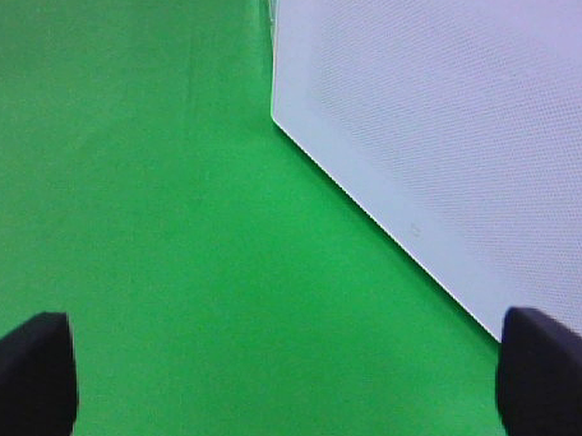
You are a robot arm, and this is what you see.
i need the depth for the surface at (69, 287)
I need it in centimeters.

From the lens, the surface at (69, 287) is about 42.0 centimeters away.

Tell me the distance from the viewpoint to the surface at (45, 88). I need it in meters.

The estimated depth of the surface at (45, 88) from the camera is 0.551 meters.

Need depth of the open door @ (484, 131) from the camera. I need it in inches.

The open door @ (484, 131) has a depth from the camera of 13.0 inches.

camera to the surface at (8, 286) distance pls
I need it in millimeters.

From the lens, the surface at (8, 286) is about 419 millimeters away.

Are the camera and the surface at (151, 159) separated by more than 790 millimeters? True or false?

False.

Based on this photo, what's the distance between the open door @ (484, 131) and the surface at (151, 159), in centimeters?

As the crow flies, the open door @ (484, 131) to the surface at (151, 159) is 27.1 centimeters.

